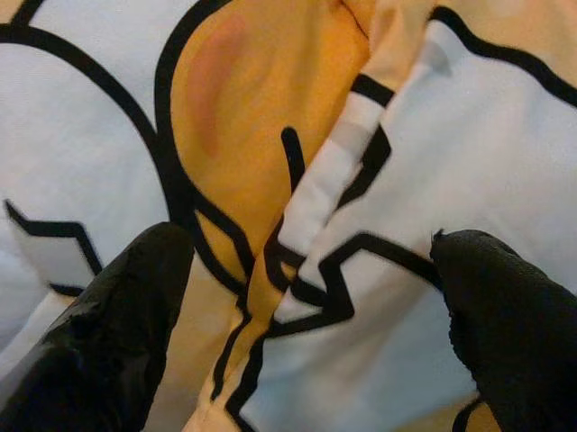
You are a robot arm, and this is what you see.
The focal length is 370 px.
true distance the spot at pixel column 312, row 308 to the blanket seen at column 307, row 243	2.3 centimeters
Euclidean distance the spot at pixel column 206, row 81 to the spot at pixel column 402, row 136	6.8 centimeters
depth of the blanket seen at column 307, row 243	12.4 centimeters
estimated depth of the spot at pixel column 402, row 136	11.2 centimeters
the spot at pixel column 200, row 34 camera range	11.9 centimeters
